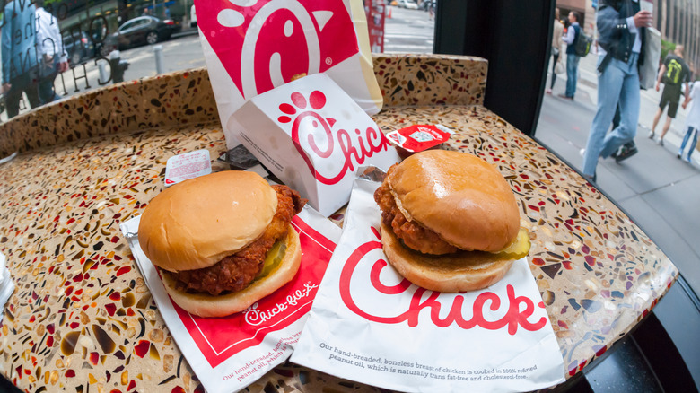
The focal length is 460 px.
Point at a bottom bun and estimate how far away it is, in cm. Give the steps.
Location: (243, 295)
Edge pixels: (182, 308), (301, 261)
Size in the image = √((301 − 182)² + (308 − 261)²) = 128 px
Actual size ≈ 9.4 cm
Distance from the camera = focal length × actual size / size in the image = 460 × 9.4 / 128 = 33.8 cm
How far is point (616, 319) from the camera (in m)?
0.34
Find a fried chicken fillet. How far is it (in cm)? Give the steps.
Location: (244, 257)
Edge pixels: (194, 292), (305, 200)
Size in the image = √((305 − 194)² + (292 − 200)²) = 144 px
Actual size ≈ 10.6 cm
Distance from the camera = focal length × actual size / size in the image = 460 × 10.6 / 144 = 33.9 cm
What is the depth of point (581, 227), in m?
0.42
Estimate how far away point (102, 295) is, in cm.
36.8
